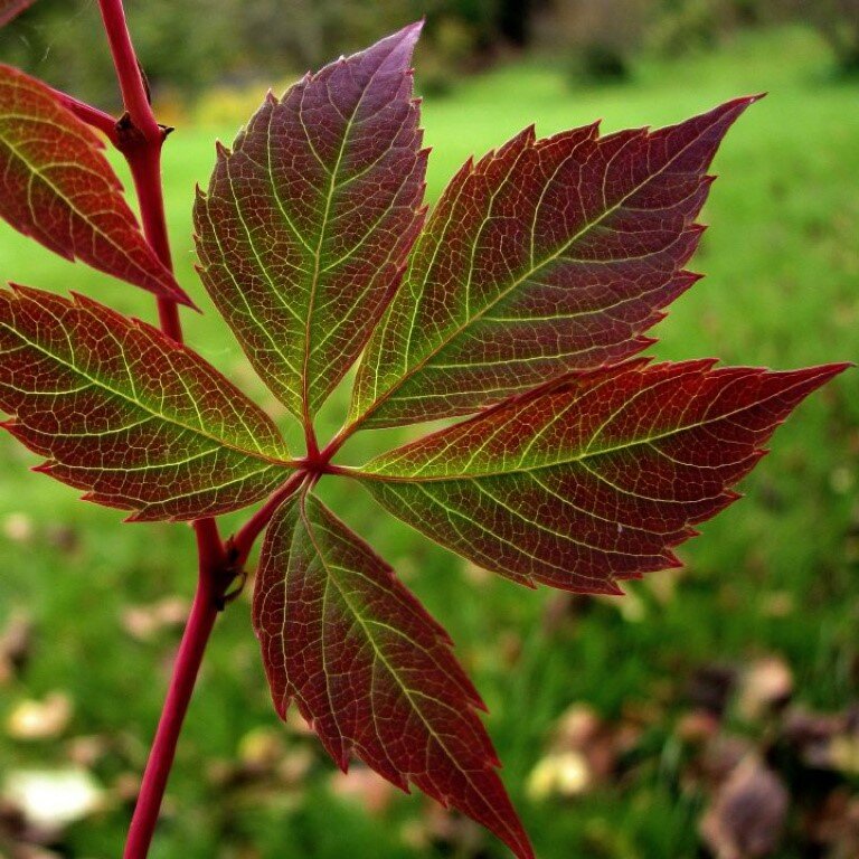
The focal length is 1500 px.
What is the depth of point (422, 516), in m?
0.284
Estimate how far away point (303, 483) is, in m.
0.282
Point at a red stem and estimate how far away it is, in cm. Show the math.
Pixel: (263, 518)
Endpoints: (234, 563), (301, 470)
Size in the image = sqrt((301 - 234)^2 + (563 - 470)^2) = 115 px
Actual size: about 2.1 cm
Depth = focal length * actual size / size in the image = 1500 * 2.1 / 115 = 27.4 cm
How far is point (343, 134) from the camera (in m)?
0.262
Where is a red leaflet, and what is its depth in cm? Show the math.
Pixel: (591, 469)
Endpoints: (403, 519), (842, 368)
Size in the image = sqrt((842 - 403)^2 + (519 - 368)^2) = 464 px
Actual size: about 8.4 cm
Depth = focal length * actual size / size in the image = 1500 * 8.4 / 464 = 27.2 cm
